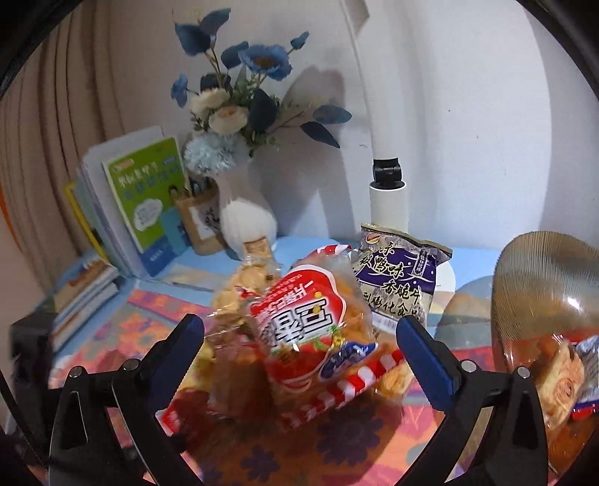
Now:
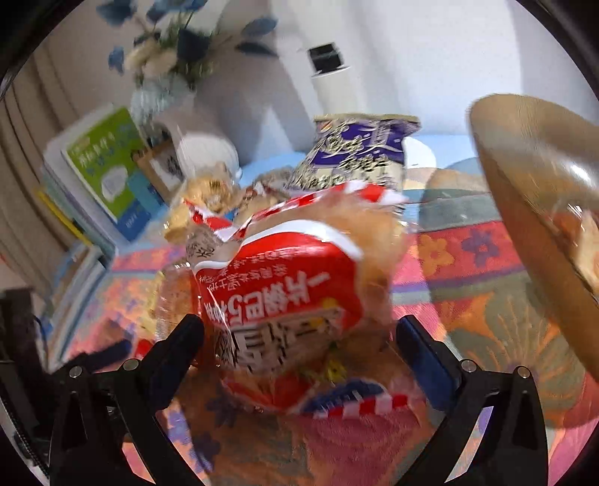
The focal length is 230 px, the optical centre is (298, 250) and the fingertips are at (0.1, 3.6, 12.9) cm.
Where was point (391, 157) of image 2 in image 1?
[424, 289]
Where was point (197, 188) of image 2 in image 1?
[250, 276]
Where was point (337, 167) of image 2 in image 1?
[380, 287]
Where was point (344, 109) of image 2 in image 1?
[391, 222]
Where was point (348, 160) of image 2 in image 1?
[389, 283]
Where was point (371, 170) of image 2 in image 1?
[407, 298]
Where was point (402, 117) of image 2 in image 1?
[439, 247]
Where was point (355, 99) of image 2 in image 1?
[403, 215]
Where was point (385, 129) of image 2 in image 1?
[424, 259]
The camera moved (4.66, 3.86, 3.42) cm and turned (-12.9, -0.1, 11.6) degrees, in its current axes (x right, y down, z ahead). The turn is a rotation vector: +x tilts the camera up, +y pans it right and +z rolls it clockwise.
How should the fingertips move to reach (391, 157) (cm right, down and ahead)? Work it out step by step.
Match in image 1: (424, 289)
Lens distortion: too large to triangulate
Depth by eye ≈ 15.1 cm
Right of the camera ≈ 6.9 cm
Down from the camera ≈ -6.9 cm
Offset = (right, down, depth) − fingertips = (6.9, -6.9, 15.1) − (0.1, 3.6, 12.9) = (6.8, -10.5, 2.2) cm
If I closed now, would that point be between the fingertips? no
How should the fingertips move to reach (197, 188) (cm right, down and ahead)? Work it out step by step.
Match in image 1: (250, 276)
Lens distortion: too large to triangulate
Depth by eye ≈ 18.2 cm
Right of the camera ≈ -8.9 cm
Down from the camera ≈ -5.4 cm
Offset = (right, down, depth) − fingertips = (-8.9, -5.4, 18.2) − (0.1, 3.6, 12.9) = (-9.0, -9.0, 5.3) cm
If I closed now, would that point be between the fingertips? no
